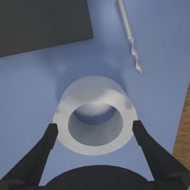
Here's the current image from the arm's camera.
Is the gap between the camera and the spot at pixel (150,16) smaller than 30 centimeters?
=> Yes.
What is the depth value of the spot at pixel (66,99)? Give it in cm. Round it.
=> Somewhere near 15 centimeters.
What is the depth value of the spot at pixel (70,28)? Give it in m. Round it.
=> The camera is 0.14 meters from the spot at pixel (70,28).
